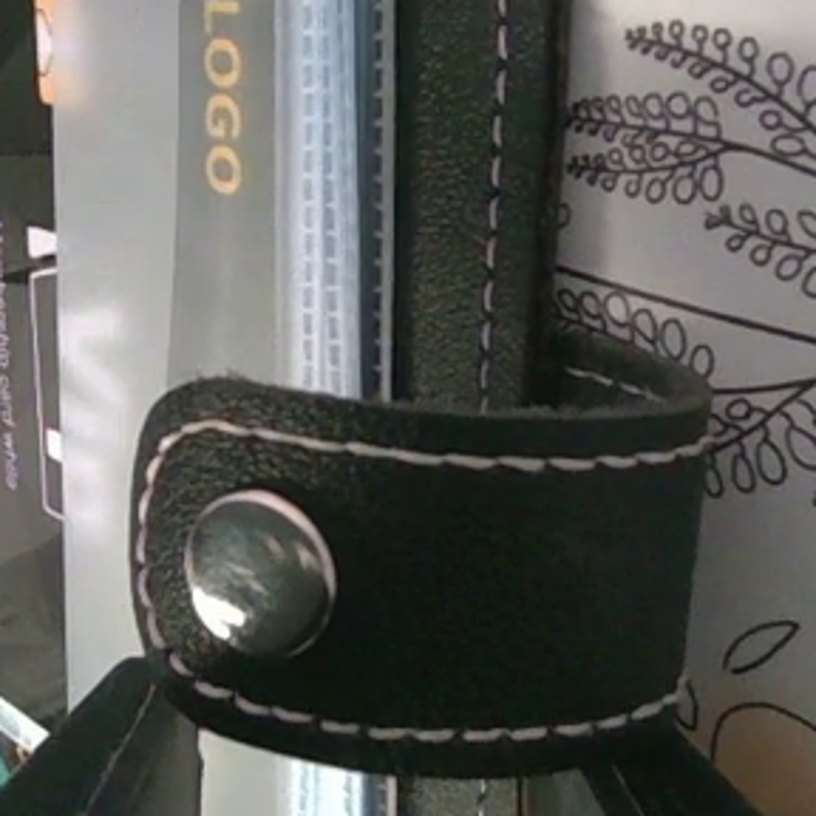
The strap — how long is it?
Answer: 3.3 centimetres.
How wide is the strap, so I know how far to open the claw?
Answer: 2.2 centimetres.
Depth to the strap, please.
Answer: 6.7 centimetres.
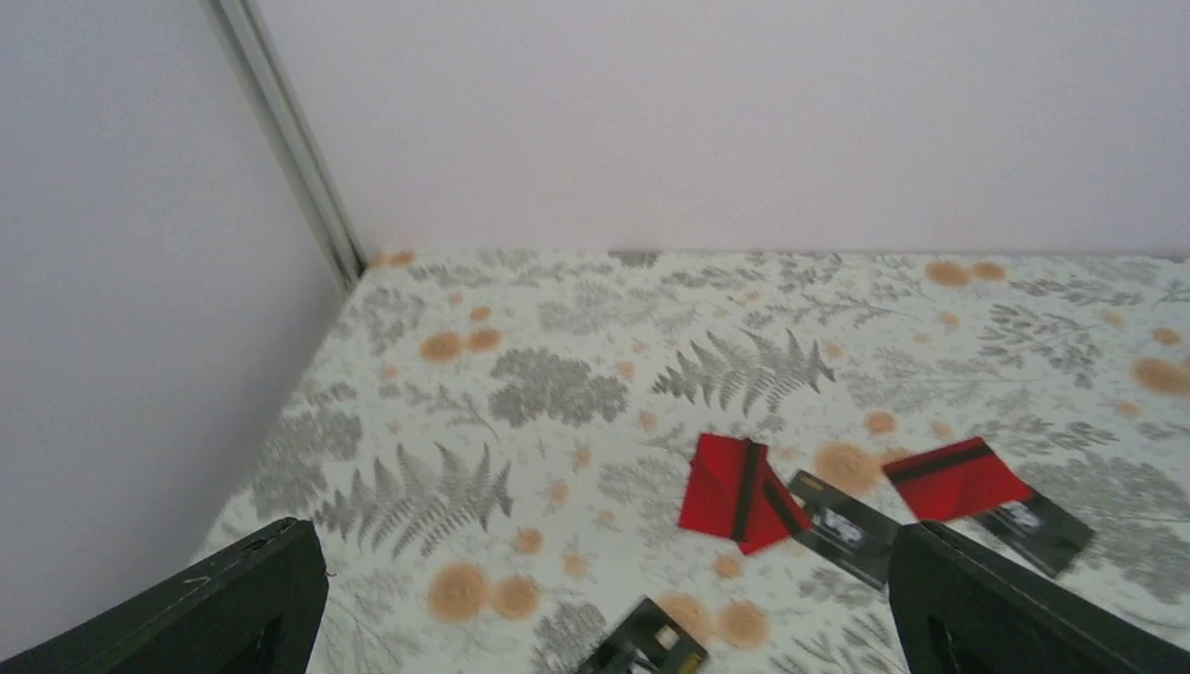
How wide is the red card at (952, 480), so I know how far to open the claw?
Answer: 5.2 centimetres.
Depth to the red card at (952, 480), please.
Answer: 43.3 centimetres.
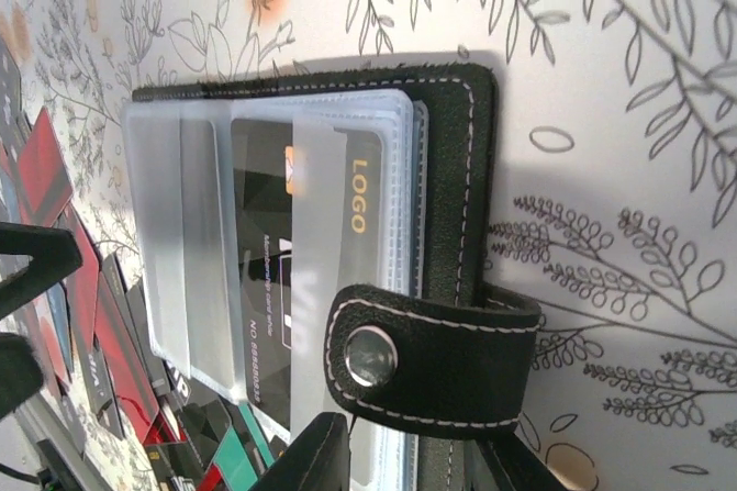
Depth to the strap, please.
Answer: 6.8 centimetres.
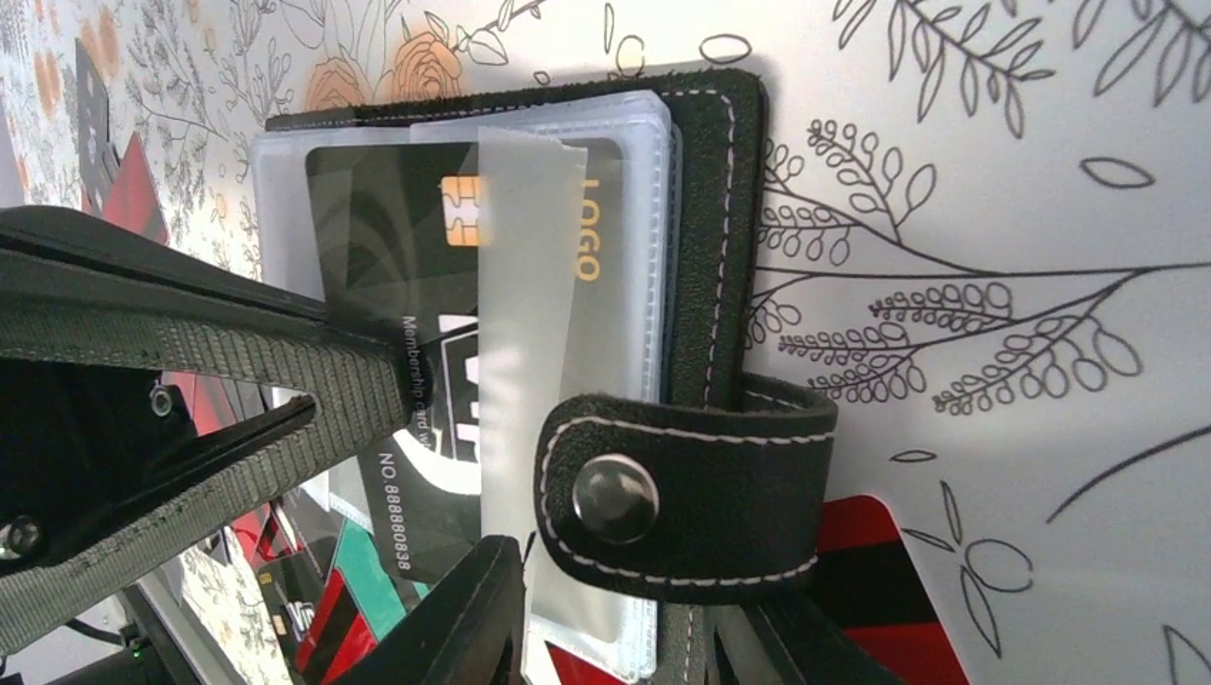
Depth to the strap at (679, 491), please.
Answer: 6.9 centimetres.
